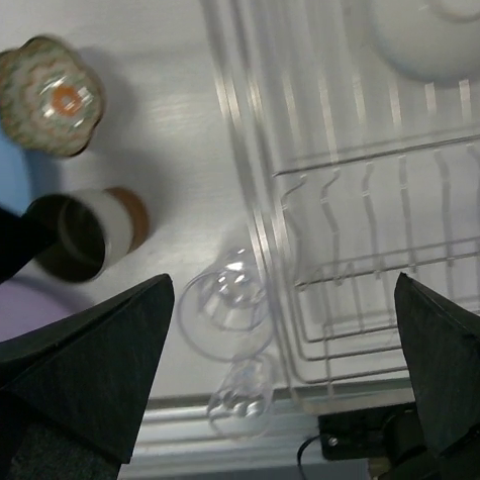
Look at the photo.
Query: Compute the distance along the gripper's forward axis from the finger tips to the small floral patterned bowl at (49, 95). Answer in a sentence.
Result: The forward distance from the fingertips along the tool axis to the small floral patterned bowl at (49, 95) is 0.249 m.
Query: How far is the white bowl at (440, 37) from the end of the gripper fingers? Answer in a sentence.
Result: The Euclidean distance from the gripper fingertips to the white bowl at (440, 37) is 0.236 m.
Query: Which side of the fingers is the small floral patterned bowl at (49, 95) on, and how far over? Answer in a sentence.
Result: The side offset from the fingertips to the small floral patterned bowl at (49, 95) works out to 0.225 m left.
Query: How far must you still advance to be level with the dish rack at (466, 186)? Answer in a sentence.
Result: Along the gripper's pointing direction, the dish rack lies ahead of the fingertips by 0.204 m.
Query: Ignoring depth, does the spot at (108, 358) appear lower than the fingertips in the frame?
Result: Yes.
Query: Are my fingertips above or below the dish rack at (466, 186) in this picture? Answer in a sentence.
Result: In the picture, the fingertips are below the dish rack at (466, 186).
